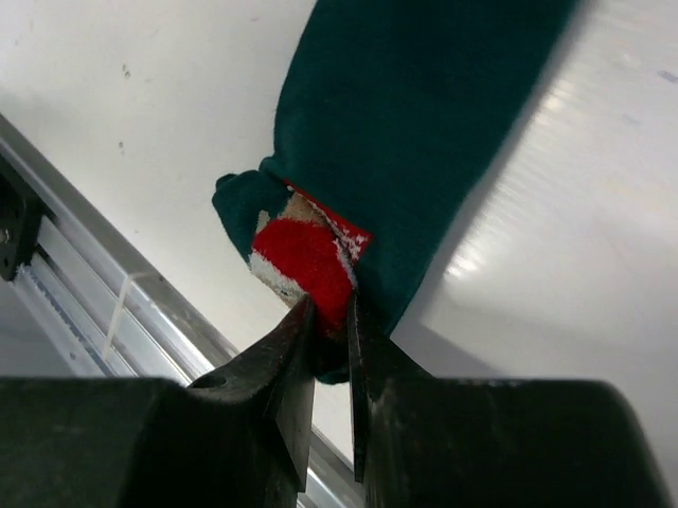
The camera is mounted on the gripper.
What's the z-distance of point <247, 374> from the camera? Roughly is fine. 8 cm
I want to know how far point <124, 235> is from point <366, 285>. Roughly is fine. 17 cm
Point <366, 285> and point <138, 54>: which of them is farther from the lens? Point <138, 54>
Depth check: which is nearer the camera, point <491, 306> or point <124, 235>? Point <491, 306>
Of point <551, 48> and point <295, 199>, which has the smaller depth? Point <551, 48>
